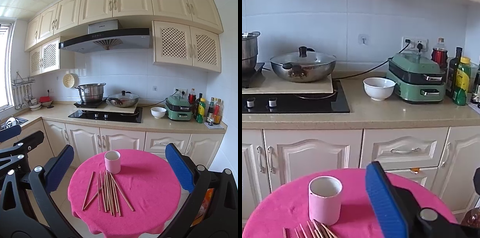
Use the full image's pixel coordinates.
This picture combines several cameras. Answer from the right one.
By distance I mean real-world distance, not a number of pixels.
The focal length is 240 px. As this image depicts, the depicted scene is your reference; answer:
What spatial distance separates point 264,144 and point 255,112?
0.144 meters

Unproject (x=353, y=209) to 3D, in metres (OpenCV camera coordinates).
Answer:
(-0.012, 0.250, 0.639)

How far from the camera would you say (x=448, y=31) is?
1.441 m

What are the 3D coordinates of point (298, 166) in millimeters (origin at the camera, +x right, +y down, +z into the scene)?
(-266, 208, 1006)

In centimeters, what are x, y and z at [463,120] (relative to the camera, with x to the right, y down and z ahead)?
(47.9, 1.0, 103.9)

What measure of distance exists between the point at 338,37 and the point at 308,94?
1.457 feet

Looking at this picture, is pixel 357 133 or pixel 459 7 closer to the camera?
pixel 357 133

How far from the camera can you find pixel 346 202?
659 mm

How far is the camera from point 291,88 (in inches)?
39.49

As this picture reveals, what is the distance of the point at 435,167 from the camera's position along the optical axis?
1134 mm

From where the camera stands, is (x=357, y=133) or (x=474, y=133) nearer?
(x=357, y=133)

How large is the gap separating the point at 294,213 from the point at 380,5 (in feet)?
3.922

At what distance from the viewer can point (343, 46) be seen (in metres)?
1.372

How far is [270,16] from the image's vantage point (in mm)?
1215

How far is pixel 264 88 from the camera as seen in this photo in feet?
3.276

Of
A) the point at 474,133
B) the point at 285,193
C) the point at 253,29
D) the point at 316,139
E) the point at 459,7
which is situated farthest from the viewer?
the point at 459,7

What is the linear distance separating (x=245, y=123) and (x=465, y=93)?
3.438ft

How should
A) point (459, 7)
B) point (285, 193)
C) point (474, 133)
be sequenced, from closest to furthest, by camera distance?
point (285, 193), point (474, 133), point (459, 7)

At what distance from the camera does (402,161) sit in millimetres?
1082

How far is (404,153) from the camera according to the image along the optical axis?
106.1 cm

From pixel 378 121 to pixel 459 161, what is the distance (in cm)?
52.4

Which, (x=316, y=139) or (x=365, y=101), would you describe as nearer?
(x=316, y=139)

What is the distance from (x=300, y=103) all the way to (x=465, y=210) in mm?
1221
